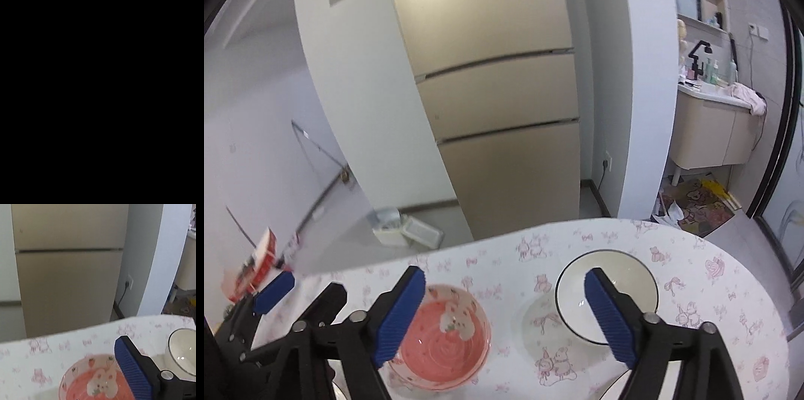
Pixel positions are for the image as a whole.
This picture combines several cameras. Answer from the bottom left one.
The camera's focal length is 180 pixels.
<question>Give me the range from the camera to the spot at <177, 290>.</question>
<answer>186.9 centimetres</answer>
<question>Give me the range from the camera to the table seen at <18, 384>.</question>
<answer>25.3 centimetres</answer>
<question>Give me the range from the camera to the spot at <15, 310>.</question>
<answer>141.0 centimetres</answer>
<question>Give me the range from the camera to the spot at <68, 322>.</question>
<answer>103.4 centimetres</answer>
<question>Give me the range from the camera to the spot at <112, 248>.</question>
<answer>83.1 centimetres</answer>
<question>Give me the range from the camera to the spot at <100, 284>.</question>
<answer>93.5 centimetres</answer>
